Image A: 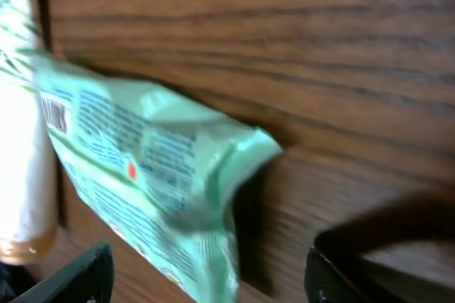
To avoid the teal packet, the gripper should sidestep right.
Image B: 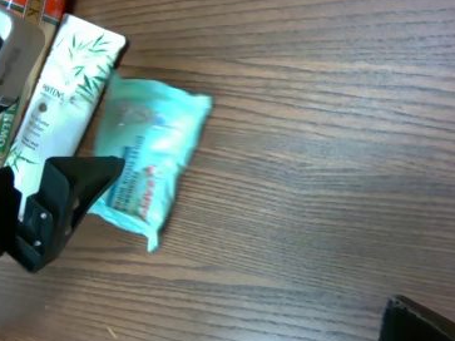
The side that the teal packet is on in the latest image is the left.
